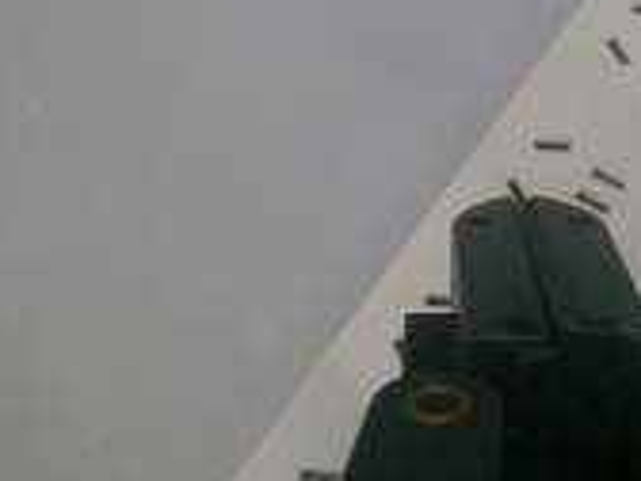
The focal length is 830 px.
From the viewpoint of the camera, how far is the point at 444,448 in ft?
0.213

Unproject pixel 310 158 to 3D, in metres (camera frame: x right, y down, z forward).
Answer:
(-0.002, -0.022, 0.221)

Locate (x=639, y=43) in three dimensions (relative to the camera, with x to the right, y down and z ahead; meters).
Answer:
(0.072, -0.045, 0.179)

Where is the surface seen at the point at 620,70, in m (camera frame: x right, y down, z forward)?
(0.067, -0.038, 0.178)

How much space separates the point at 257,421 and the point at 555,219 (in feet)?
0.387

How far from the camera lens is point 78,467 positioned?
20.5 cm

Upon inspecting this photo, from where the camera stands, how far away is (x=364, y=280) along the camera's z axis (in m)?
0.206

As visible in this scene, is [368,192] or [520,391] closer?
[520,391]

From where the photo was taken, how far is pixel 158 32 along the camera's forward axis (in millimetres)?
246

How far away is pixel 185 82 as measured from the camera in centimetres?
23.8

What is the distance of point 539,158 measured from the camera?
0.574ft

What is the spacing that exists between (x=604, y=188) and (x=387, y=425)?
0.385ft

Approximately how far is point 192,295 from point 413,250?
0.066 m

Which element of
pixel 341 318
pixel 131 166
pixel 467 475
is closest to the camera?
pixel 467 475

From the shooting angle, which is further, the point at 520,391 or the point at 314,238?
the point at 314,238

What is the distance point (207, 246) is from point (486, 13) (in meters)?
0.099

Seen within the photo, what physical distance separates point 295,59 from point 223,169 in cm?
3.8

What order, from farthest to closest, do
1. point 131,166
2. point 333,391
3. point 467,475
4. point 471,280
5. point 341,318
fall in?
point 131,166, point 341,318, point 333,391, point 471,280, point 467,475

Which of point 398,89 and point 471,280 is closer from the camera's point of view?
point 471,280

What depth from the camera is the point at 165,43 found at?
0.801 feet

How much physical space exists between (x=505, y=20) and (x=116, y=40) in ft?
0.368

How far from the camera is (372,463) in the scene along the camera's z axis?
0.211ft

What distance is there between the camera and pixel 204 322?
0.693 feet
